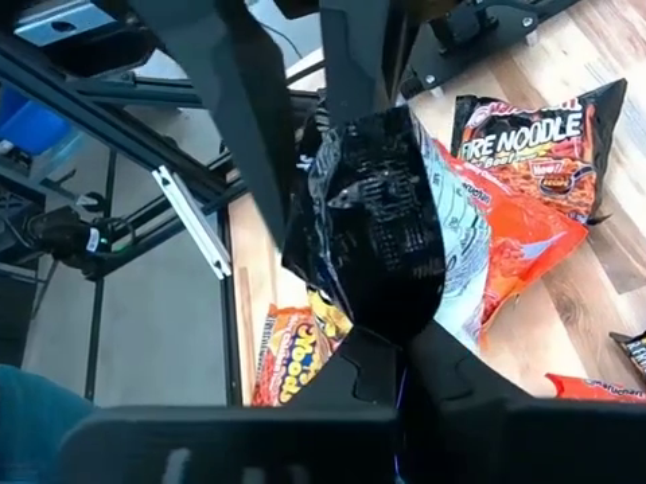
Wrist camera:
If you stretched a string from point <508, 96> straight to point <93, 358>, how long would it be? roughly 212.5 cm
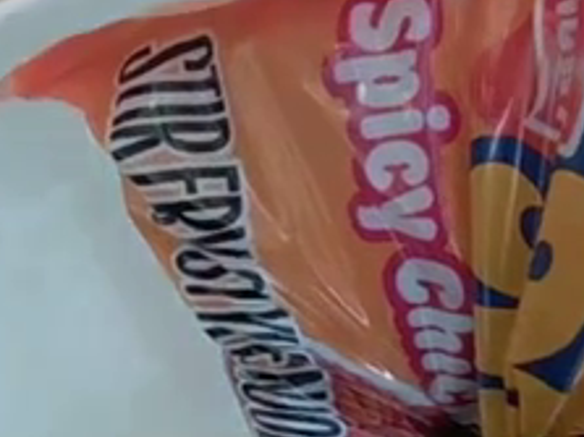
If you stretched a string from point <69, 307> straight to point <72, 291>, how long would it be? roughly 0.4 cm
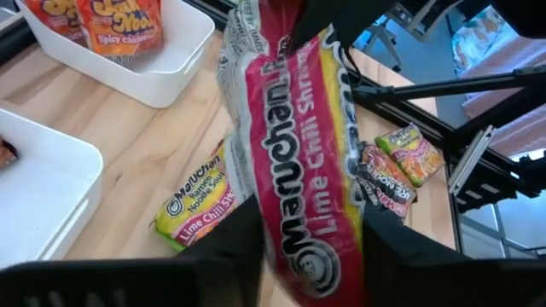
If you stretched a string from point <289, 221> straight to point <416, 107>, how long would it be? roughly 64.0 cm
